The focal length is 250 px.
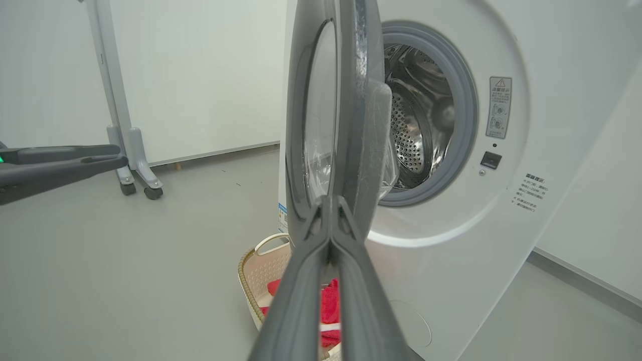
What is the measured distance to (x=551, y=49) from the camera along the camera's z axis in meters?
0.260

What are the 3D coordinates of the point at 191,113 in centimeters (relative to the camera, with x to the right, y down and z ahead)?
(-56.1, -37.6, 107.5)

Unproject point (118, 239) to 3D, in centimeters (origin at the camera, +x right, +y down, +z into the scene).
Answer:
(-62.7, 12.3, 75.4)

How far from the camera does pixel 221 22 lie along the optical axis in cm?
103.7

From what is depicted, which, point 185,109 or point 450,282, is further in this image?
point 185,109

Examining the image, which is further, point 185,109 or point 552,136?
point 185,109

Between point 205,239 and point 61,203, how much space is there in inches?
23.64

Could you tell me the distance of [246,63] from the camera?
3.866 feet

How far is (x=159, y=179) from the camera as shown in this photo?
3.686 ft

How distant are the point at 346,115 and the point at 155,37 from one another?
1116 millimetres

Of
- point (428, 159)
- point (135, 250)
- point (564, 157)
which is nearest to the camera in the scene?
point (564, 157)

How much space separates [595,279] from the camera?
76.4 centimetres

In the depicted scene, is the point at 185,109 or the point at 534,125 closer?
the point at 534,125

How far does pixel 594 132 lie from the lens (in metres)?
0.252

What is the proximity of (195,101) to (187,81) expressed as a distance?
0.269 feet

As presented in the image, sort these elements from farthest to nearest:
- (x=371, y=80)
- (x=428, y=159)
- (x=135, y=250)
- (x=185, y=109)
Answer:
(x=185, y=109) → (x=135, y=250) → (x=428, y=159) → (x=371, y=80)

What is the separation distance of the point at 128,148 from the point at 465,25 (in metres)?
1.129

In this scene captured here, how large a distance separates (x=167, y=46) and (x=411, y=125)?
100.8 cm

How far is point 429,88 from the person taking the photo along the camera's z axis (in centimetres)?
38.2

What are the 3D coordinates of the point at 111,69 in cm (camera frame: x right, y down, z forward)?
(-73.1, -45.3, 83.8)

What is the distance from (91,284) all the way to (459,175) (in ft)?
2.826

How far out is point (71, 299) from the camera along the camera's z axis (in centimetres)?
55.9

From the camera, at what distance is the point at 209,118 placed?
3.718 feet
